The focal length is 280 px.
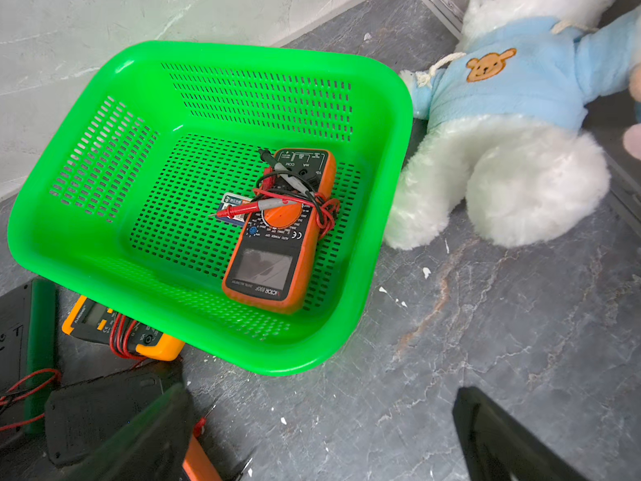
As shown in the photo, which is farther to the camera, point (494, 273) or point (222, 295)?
point (222, 295)

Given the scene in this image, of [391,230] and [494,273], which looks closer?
[391,230]

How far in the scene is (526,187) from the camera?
0.500 ft

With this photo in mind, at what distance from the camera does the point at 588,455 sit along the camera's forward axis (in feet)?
0.695

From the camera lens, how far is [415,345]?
0.262 m

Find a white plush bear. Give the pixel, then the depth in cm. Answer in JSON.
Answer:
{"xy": [503, 173], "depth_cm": 16.3}

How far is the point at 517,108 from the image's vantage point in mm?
221

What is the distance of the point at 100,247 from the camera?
0.338 metres

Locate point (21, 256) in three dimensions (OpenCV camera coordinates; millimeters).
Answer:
(-280, 14, 266)

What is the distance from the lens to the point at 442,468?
0.754 feet

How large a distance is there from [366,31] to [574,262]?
381 mm

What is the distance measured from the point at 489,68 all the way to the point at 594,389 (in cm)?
27.2

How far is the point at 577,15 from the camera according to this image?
0.226m

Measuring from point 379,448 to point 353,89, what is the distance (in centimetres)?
31.2

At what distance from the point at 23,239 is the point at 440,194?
39.4cm

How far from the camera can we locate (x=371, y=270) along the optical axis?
0.194m

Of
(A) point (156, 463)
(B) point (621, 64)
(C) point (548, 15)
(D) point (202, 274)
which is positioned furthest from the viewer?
(D) point (202, 274)

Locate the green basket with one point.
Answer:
(222, 47)

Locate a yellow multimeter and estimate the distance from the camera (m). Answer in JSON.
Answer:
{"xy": [120, 331], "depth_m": 0.272}

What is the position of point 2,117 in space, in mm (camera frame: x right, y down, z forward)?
(-436, -158, 390)
